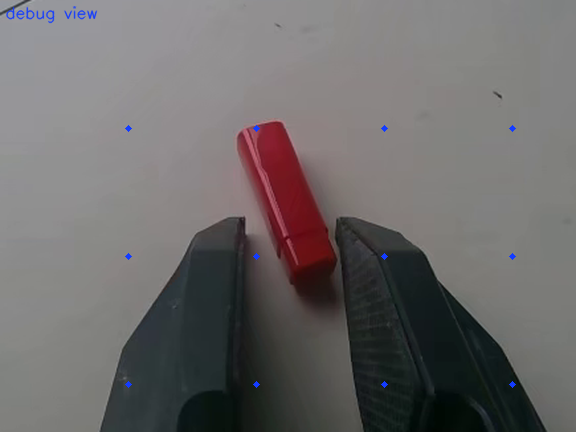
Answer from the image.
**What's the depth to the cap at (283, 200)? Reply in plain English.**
The depth of the cap at (283, 200) is 0.099m.

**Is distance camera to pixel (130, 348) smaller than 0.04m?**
No.

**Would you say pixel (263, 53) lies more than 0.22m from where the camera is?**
No.

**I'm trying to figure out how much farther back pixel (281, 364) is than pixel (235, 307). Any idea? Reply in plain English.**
How much farther pixel (281, 364) is than pixel (235, 307) from the camera: 0.023m.

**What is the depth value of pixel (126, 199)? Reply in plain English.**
Along the camera's viewing axis, pixel (126, 199) is 0.108m out.

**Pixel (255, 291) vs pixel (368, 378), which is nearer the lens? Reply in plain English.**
Of pixel (255, 291) and pixel (368, 378), the shallower in depth is pixel (368, 378).

